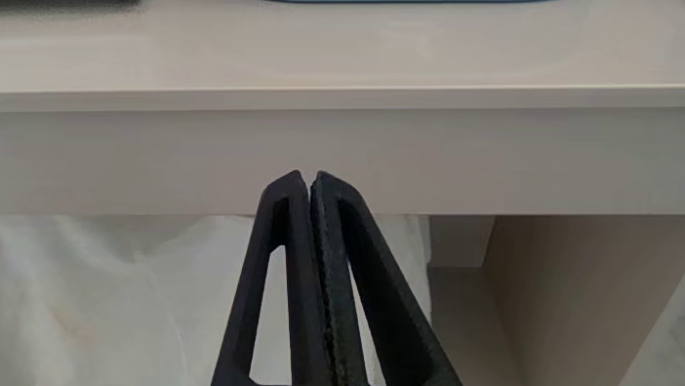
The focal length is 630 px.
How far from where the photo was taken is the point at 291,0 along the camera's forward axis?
47.4cm

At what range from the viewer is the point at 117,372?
2.089ft

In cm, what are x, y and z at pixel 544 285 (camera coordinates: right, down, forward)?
(23.2, 10.9, 76.2)

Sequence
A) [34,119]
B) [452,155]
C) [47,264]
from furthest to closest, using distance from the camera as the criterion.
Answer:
[47,264], [452,155], [34,119]

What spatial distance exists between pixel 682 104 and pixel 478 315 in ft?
1.782

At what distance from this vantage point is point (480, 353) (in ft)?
2.789

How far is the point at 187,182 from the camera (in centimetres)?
41.2

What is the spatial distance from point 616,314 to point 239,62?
43.3 centimetres

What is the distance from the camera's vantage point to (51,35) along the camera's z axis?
1.345ft

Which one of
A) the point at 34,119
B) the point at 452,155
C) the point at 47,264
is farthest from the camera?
the point at 47,264

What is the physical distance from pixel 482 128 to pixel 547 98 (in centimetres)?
4.0

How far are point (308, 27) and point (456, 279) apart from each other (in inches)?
23.43

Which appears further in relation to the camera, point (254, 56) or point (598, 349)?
point (598, 349)

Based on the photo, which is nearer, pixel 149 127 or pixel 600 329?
pixel 149 127

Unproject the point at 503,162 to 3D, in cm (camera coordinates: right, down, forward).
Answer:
(10.2, -1.9, 42.5)

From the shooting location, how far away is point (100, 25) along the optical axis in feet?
1.394

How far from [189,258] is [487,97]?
327 mm

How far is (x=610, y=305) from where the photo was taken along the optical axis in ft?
2.052

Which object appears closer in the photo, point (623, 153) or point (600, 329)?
point (623, 153)

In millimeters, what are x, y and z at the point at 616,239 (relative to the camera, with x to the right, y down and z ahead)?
(250, 45, 616)

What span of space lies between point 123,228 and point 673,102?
439 mm

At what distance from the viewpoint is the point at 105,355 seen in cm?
63.0

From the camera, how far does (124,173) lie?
1.318 ft
